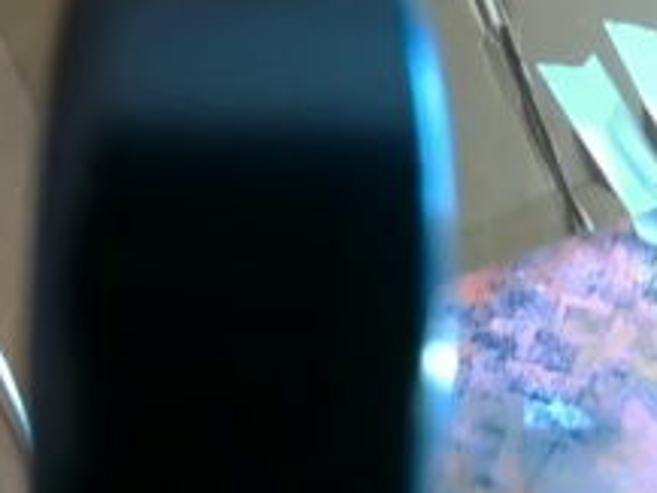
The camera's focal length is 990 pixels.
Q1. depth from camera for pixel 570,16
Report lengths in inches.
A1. 36.4in

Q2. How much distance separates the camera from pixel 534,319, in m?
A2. 1.036m

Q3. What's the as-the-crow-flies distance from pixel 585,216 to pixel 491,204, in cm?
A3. 8.7cm

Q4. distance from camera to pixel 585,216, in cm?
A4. 99.3cm

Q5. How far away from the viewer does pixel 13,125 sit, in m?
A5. 0.851m

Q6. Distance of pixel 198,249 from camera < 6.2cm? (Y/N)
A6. Y

